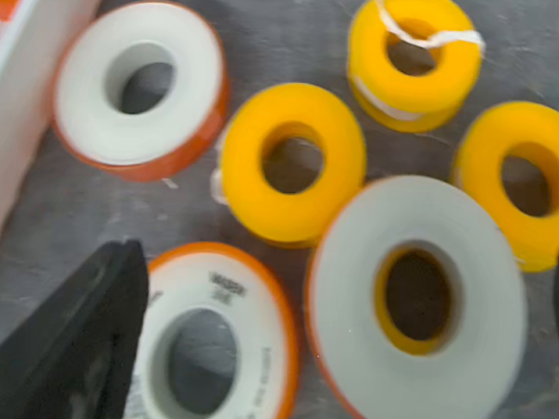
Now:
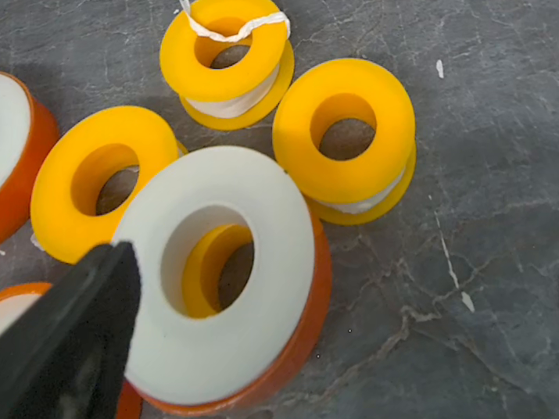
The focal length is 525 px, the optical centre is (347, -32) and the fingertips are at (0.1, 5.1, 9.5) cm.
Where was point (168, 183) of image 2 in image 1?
[377, 201]
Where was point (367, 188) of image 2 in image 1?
[552, 252]
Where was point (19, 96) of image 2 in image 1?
[210, 44]
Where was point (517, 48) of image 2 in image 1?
out of view
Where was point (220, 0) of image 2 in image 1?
out of view
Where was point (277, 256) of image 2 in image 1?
[490, 317]
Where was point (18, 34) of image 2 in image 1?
out of view
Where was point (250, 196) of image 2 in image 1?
[462, 243]
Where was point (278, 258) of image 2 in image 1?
[490, 320]
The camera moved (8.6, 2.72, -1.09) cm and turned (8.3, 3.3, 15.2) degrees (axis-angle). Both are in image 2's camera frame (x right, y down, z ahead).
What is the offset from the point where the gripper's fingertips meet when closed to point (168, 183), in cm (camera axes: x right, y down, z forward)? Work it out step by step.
Match in image 1: (377, 201)
Lens distortion: small
Without the rotation = (377, 201) rotated by (-8.3, -3.3, -15.2) degrees = (423, 283)
Shift in x = 423 − 168 = 255 px
Pixels from centre = 423 − 347 = 76 px
Depth = (focal length × move right − pixels from centre × move ahead) / shift = (525 × 8.6 − 76 × (-1.09)) / 255 = (4515 − (-82.84)) / 255 = 4597.84 / 255 = 18.0 cm
Right of the camera ≈ -6.1 cm
Down from the camera ≈ 6.9 cm
From the fingertips = (right, down, depth) − fingertips = (-6.1, 6.9, 18.0) − (0.1, 5.1, 9.5) = (-6.2, 1.8, 8.5) cm
Between the fingers? no
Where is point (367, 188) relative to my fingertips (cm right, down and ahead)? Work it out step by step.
Match in image 1: (552, 252)
Lens distortion: small
Without the rotation = (552, 252) rotated by (-8.3, -3.3, -15.2) degrees = (615, 283)
Shift in x = 615 − 367 = 248 px
Pixels from centre = 615 − 347 = 268 px
Depth = (focal length × move right − pixels from centre × move ahead) / shift = (525 × 8.6 − 268 × (-1.09)) / 248 = (4515 − (-292.12)) / 248 = 4807.12 / 248 = 19.4 cm
Right of the camera ≈ 0.7 cm
Down from the camera ≈ 7.6 cm
From the fingertips = (right, down, depth) − fingertips = (0.7, 7.6, 19.4) − (0.1, 5.1, 9.5) = (0.6, 2.5, 9.9) cm
Between the fingers? no
